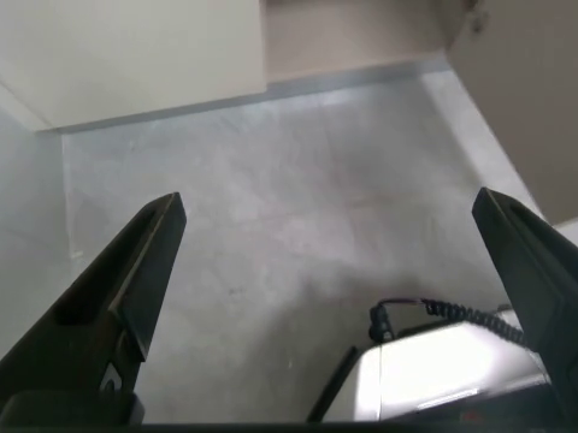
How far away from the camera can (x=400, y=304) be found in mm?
750

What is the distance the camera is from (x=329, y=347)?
0.71 m

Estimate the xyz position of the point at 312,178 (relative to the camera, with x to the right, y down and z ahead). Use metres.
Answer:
(0.047, -0.077, 0.797)

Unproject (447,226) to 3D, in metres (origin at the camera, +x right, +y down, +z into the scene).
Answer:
(0.324, 0.021, 0.790)

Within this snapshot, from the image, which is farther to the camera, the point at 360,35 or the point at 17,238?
the point at 360,35

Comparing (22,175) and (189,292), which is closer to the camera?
(22,175)

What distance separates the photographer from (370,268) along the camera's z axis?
758 mm

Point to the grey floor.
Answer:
(316, 277)

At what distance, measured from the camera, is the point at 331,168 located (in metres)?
0.80

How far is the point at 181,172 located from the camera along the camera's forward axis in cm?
77.7

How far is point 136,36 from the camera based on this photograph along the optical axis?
0.53 meters

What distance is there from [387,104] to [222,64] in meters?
0.39

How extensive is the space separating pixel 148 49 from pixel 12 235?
13.36 inches

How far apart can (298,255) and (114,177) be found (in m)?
0.39

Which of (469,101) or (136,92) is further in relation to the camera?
(469,101)

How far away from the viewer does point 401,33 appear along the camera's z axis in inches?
29.02

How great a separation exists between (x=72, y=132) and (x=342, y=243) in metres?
0.57

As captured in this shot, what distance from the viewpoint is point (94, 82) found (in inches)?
23.25
